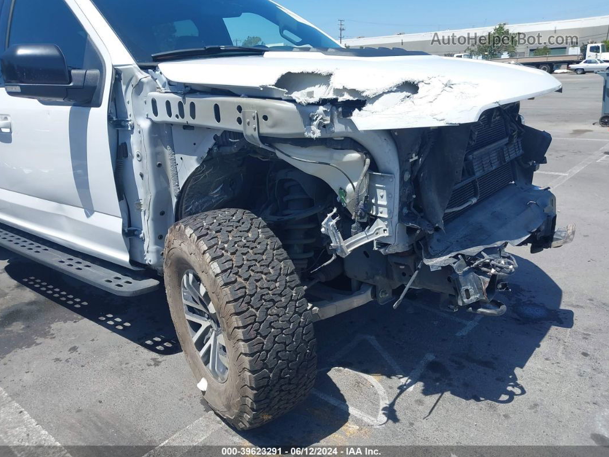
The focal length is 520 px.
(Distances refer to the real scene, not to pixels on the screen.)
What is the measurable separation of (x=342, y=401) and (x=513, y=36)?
70.2 metres

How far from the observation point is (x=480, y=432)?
2.52 metres

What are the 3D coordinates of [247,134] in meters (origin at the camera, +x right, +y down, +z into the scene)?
(-0.25, -0.42, 2.30)

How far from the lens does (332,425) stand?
262 centimetres

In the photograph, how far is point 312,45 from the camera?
3.82m

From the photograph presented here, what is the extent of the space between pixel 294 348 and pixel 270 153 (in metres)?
0.96

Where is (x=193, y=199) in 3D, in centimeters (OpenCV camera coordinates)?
(-62, -16, 289)

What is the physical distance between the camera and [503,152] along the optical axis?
3.09 meters

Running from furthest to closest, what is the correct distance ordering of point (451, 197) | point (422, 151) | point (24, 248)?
point (24, 248), point (451, 197), point (422, 151)

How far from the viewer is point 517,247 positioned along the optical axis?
482cm

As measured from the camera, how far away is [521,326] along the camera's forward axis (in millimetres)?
3482

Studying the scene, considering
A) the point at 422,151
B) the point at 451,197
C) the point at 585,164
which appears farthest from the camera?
the point at 585,164

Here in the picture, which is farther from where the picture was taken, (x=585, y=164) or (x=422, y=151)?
(x=585, y=164)

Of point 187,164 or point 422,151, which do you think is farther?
point 187,164

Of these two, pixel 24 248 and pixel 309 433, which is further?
pixel 24 248

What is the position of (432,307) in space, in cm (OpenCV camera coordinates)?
(94, 58, 381)

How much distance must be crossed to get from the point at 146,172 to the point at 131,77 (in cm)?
51

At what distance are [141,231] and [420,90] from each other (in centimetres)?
183

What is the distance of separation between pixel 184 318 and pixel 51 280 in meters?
2.26

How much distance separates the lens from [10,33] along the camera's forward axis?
3.77 m

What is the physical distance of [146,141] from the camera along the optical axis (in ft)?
8.96

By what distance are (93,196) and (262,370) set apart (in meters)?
1.68

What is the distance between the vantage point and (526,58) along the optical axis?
150 ft
